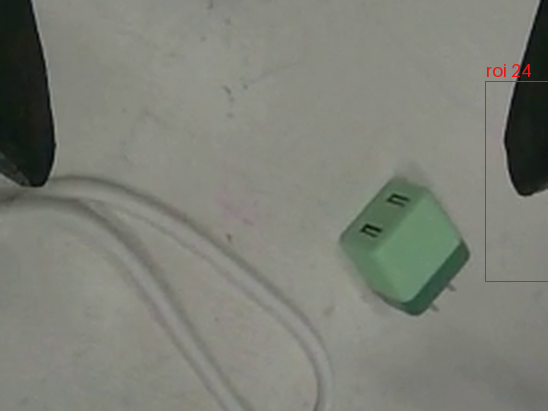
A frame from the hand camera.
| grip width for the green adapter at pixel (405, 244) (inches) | 2 |
